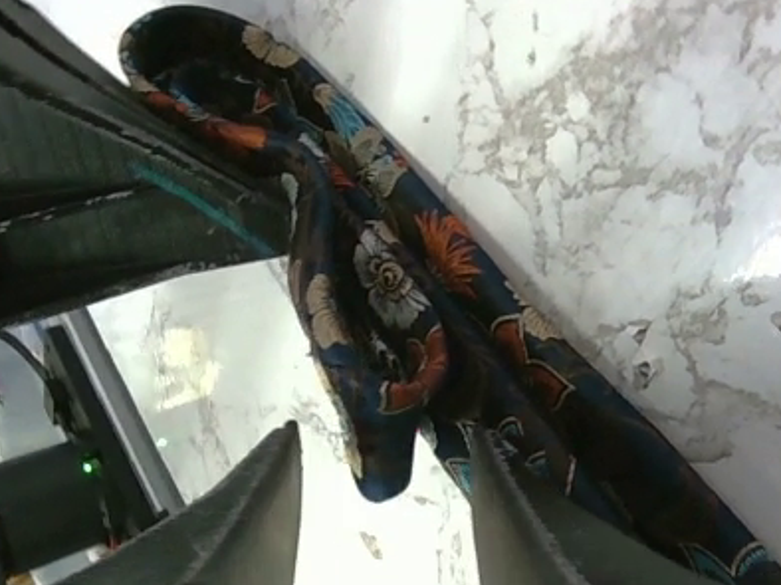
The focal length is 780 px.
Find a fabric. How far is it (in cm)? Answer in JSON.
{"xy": [427, 346], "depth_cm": 15.3}
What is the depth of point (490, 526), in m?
0.122
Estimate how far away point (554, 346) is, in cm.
14.1
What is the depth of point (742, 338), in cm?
11.7
